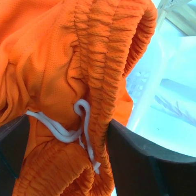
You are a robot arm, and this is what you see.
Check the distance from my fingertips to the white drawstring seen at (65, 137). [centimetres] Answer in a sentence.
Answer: It's 1.6 centimeters.
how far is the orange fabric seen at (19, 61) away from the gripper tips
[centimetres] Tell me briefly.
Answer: roughly 6.1 centimeters
